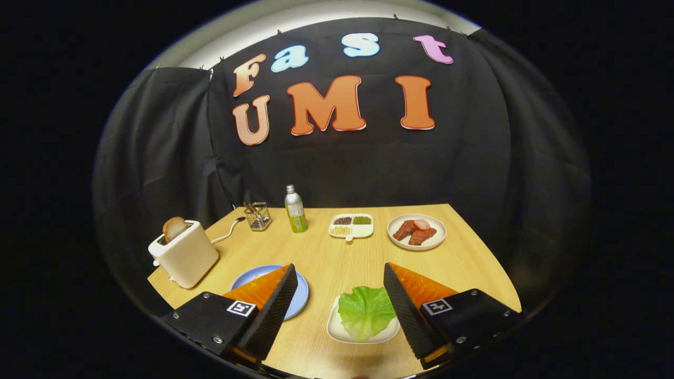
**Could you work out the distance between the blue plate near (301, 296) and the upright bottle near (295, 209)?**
Just about 35.6cm.

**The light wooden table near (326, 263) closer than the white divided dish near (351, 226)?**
Yep

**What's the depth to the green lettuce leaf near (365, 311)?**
Close to 27.8cm.

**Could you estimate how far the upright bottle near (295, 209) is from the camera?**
Depth: 61.1cm.

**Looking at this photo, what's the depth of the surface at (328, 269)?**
Estimated at 45.0cm.

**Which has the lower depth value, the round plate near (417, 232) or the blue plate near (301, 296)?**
the blue plate

